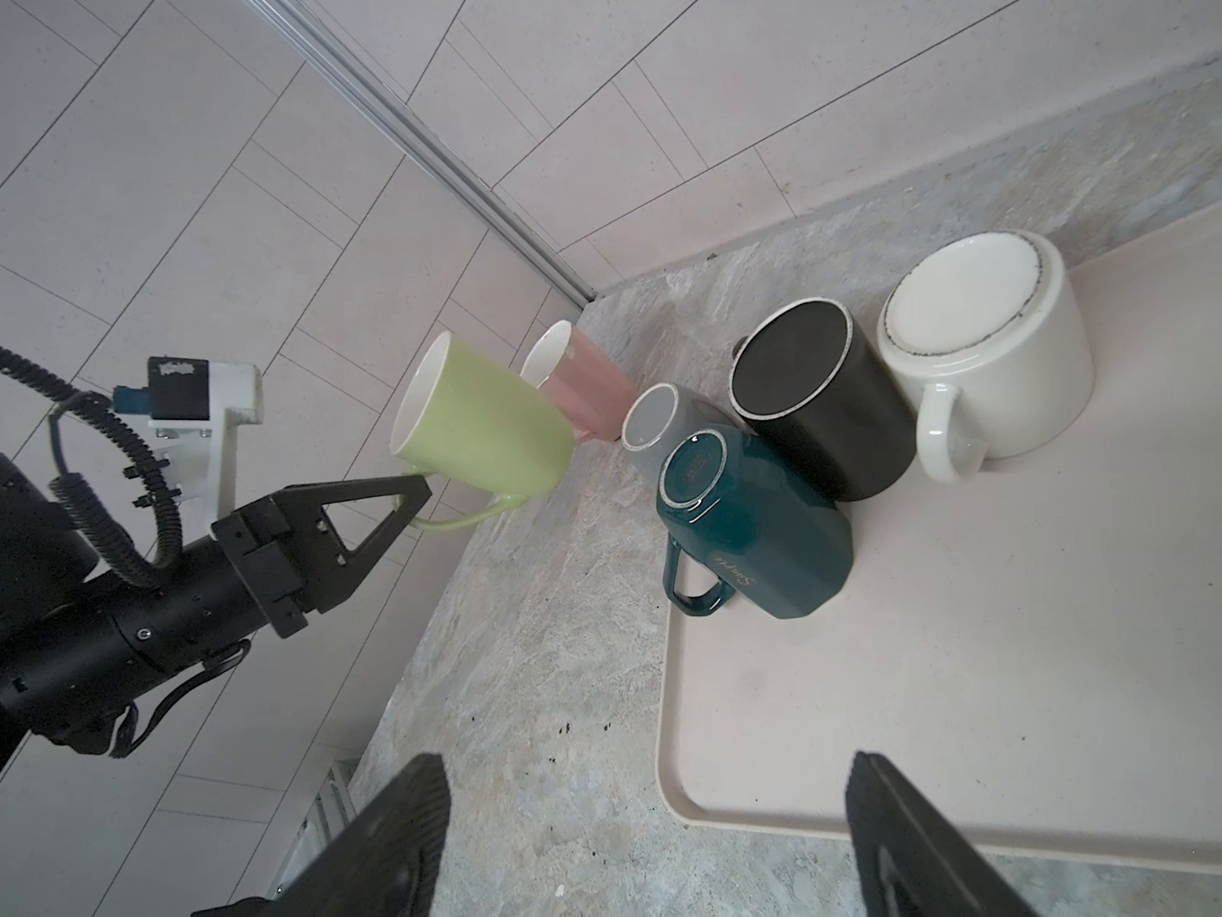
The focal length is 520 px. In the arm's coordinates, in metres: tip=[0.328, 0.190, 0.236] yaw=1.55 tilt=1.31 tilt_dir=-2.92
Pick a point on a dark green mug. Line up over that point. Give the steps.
Dark green mug: pixel (745, 516)
Where the gripper would land: (991, 903)
Gap right in the picture: about -0.030 m
Gap up in the picture: about 0.146 m
Picture right, in the arm's axes = (cos(yaw), sin(yaw)) = (cos(1.55), sin(1.55)) = (0.021, 1.000)
Picture up, in the arm's axes = (-sin(yaw), cos(yaw)) = (-1.000, 0.021)
Move = gap right * picture right + gap up * picture up = -0.030 * (0.021, 1.000) + 0.146 * (-1.000, 0.021) = (-0.147, -0.027) m
Target = tip + move = (0.328, 0.190) + (-0.147, -0.027) = (0.181, 0.163) m
Length of the move = sqrt((-0.147)^2 + (-0.027)^2) = 0.149 m
Lined up already (within 0.02 m)? 0.149 >= 0.02, so no
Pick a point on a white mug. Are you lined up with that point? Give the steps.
White mug: pixel (981, 323)
Where the gripper would land: (991, 903)
Gap right in the picture: about 0.101 m
Gap up in the picture: about 0.187 m
Picture right, in the arm's axes = (cos(yaw), sin(yaw)) = (cos(1.55), sin(1.55)) = (0.021, 1.000)
Picture up, in the arm's axes = (-sin(yaw), cos(yaw)) = (-1.000, 0.021)
Move = gap right * picture right + gap up * picture up = 0.101 * (0.021, 1.000) + 0.187 * (-1.000, 0.021) = (-0.185, 0.105) m
Target = tip + move = (0.328, 0.190) + (-0.185, 0.105) = (0.143, 0.295) m
Length of the move = sqrt((-0.185)^2 + 0.105^2) = 0.213 m
Lined up (within 0.02 m)? 0.213 >= 0.02, so no
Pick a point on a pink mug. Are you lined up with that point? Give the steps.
Pink mug: pixel (578, 378)
Where the gripper would land: (991, 903)
Gap right in the picture: about -0.183 m
Gap up in the picture: about 0.390 m
Picture right, in the arm's axes = (cos(yaw), sin(yaw)) = (cos(1.55), sin(1.55)) = (0.021, 1.000)
Picture up, in the arm's axes = (-sin(yaw), cos(yaw)) = (-1.000, 0.021)
Move = gap right * picture right + gap up * picture up = -0.183 * (0.021, 1.000) + 0.390 * (-1.000, 0.021) = (-0.394, -0.175) m
Target = tip + move = (0.328, 0.190) + (-0.394, -0.175) = (-0.066, 0.015) m
Length of the move = sqrt((-0.394)^2 + (-0.175)^2) = 0.431 m
Lined up (within 0.02 m)? 0.431 >= 0.02, so no
